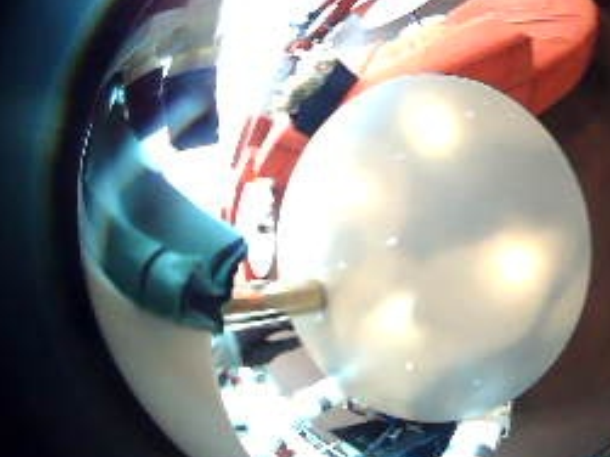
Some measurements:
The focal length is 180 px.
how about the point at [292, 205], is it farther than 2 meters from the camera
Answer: no
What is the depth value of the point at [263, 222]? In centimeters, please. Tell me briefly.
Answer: The point at [263, 222] is at a depth of 199.5 centimeters.
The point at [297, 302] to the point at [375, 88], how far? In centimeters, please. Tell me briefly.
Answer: The distance of the point at [297, 302] from the point at [375, 88] is about 60.3 centimeters.
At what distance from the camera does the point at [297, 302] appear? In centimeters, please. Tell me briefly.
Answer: The range from the camera to the point at [297, 302] is 48.2 centimeters.
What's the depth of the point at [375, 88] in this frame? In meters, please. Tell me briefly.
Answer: From the lens, the point at [375, 88] is about 0.396 meters away.
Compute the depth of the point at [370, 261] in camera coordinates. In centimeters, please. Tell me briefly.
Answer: The point at [370, 261] lies at roughly 37.8 centimeters from the camera.
